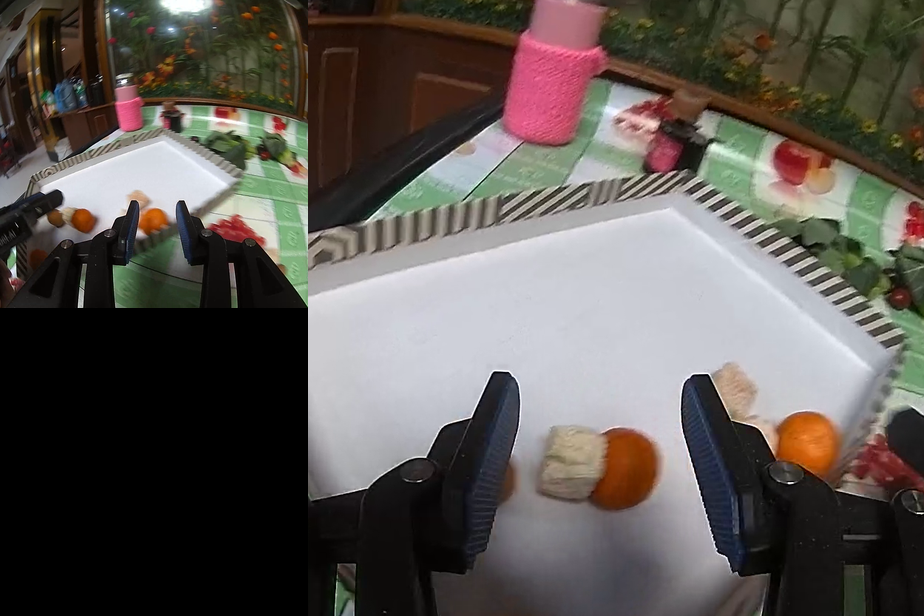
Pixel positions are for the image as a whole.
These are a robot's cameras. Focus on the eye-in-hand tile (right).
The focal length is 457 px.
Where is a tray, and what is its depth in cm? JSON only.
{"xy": [427, 232], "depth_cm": 22.5}
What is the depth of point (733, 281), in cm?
32.1
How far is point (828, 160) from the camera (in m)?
0.505
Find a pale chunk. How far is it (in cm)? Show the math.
Pixel: (567, 461)
Edge pixels: (542, 455), (604, 471)
Size in the image = √((604 − 542)² + (471 − 455)²) = 64 px
Physical size ≈ 2.2 cm
Depth = focal length × physical size / size in the image = 457 × 2.2 / 64 = 15.7 cm
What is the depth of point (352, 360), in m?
0.177
